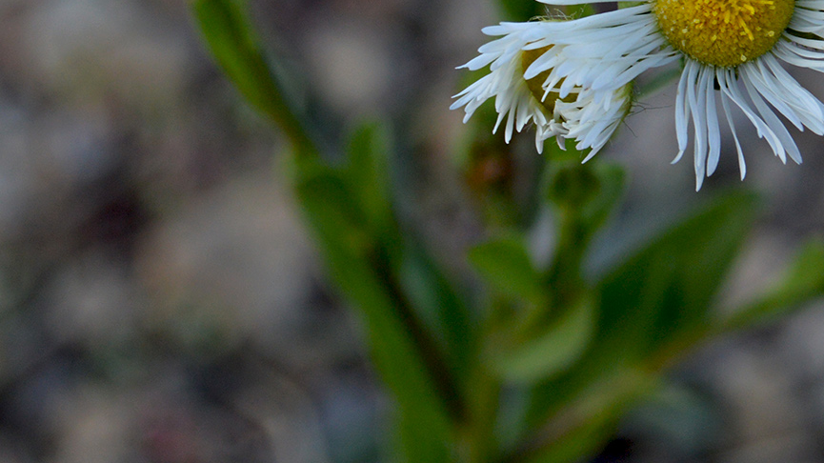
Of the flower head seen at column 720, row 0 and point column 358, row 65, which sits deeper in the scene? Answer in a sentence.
Of the flower head seen at column 720, row 0 and point column 358, row 65, the one with the larger depth is point column 358, row 65.
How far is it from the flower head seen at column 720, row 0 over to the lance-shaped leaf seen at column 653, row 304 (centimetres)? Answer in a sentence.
The flower head seen at column 720, row 0 and the lance-shaped leaf seen at column 653, row 304 sit about 3.4 cm from each other.
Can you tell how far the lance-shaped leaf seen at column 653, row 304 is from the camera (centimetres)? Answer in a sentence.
The estimated depth of the lance-shaped leaf seen at column 653, row 304 from the camera is 9.0 cm.
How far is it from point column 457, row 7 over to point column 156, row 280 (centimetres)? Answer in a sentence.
Point column 457, row 7 and point column 156, row 280 are 3.4 cm apart.
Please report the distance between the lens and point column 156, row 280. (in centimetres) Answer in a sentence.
The photo places point column 156, row 280 at a depth of 10.8 cm.
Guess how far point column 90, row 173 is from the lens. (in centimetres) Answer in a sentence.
The range from the camera to point column 90, row 173 is 11.1 cm.
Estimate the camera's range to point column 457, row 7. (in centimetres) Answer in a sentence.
Looking through the camera, point column 457, row 7 is about 11.9 cm away.
